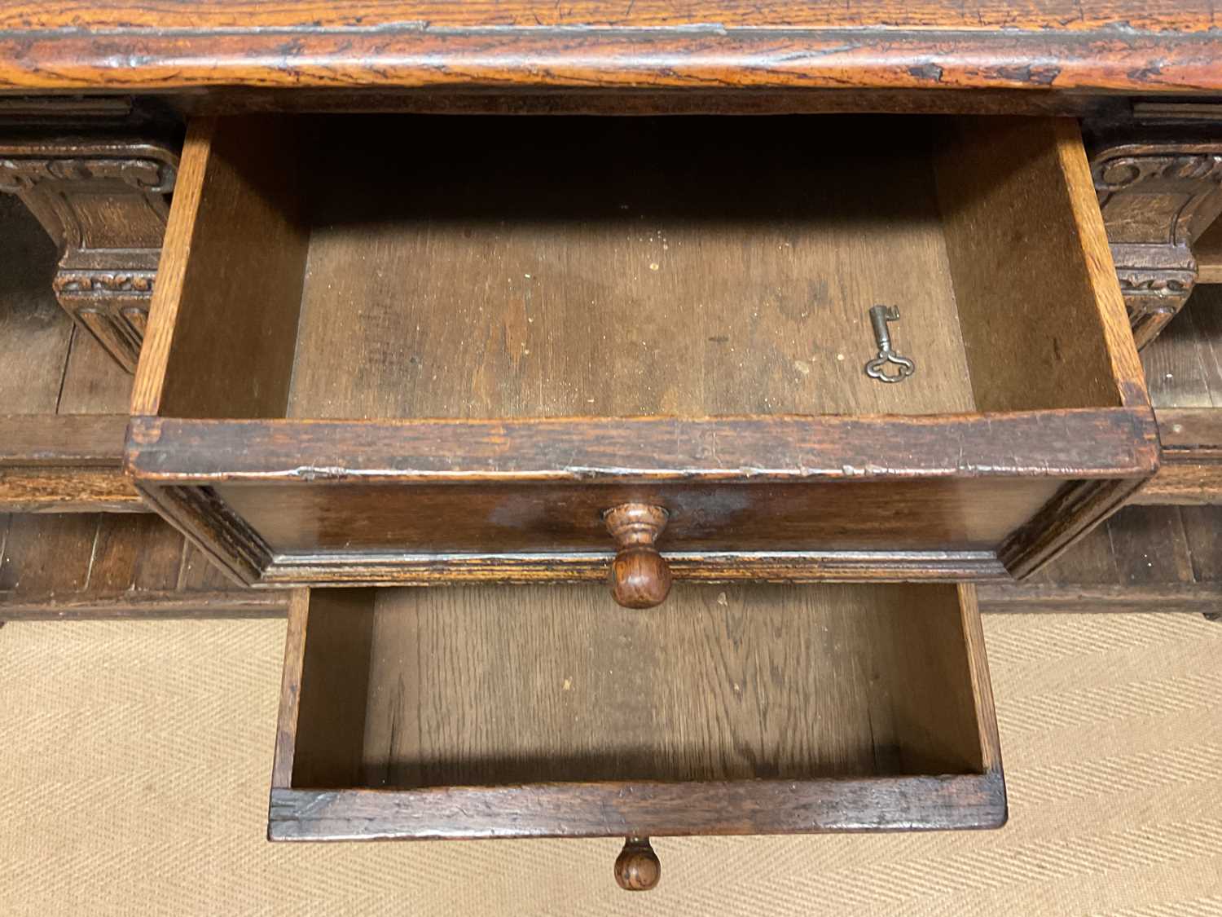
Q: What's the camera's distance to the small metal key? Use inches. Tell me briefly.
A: Close to 34.3 inches.
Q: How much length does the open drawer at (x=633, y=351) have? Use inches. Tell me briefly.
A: Maybe 22.7 inches.
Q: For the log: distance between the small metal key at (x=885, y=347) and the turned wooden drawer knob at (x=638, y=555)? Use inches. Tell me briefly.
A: It's about 9.4 inches.
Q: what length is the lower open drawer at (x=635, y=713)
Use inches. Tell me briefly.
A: Somewhere around 19.1 inches.
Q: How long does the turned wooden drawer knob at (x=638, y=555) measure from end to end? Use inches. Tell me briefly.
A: It's 2.1 inches long.
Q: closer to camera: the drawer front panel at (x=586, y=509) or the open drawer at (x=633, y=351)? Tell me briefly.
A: Closer: the drawer front panel
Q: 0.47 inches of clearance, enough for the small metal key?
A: no
